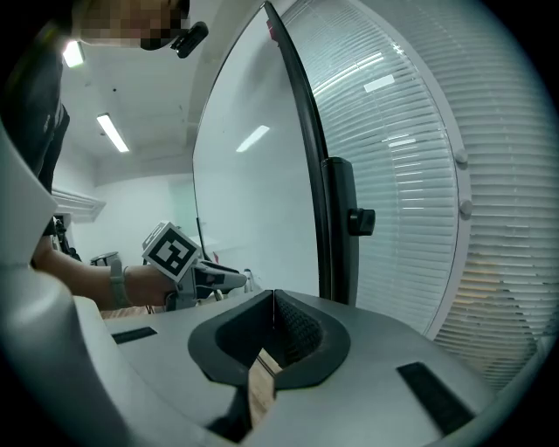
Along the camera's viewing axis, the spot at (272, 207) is 20.0 centimetres out.
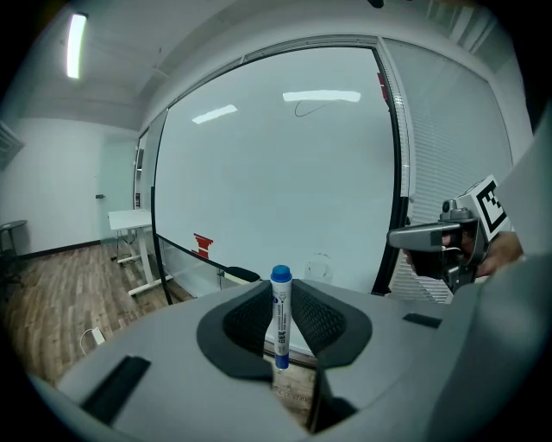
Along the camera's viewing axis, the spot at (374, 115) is 24.5 centimetres out.
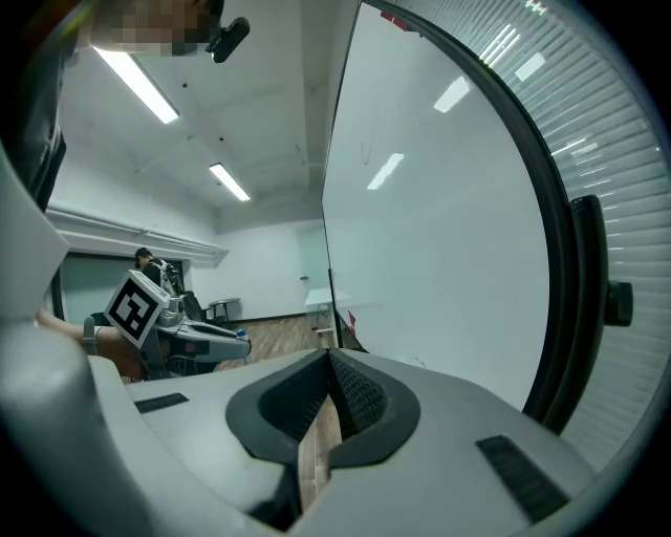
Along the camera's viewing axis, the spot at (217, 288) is 362.9 centimetres out.
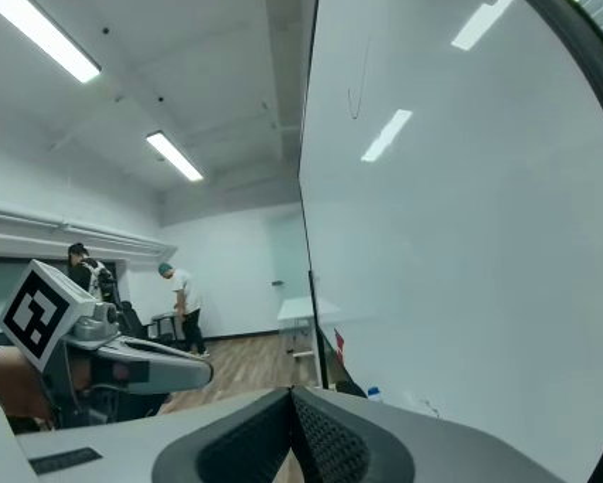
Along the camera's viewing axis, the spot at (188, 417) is 6.0 centimetres out.
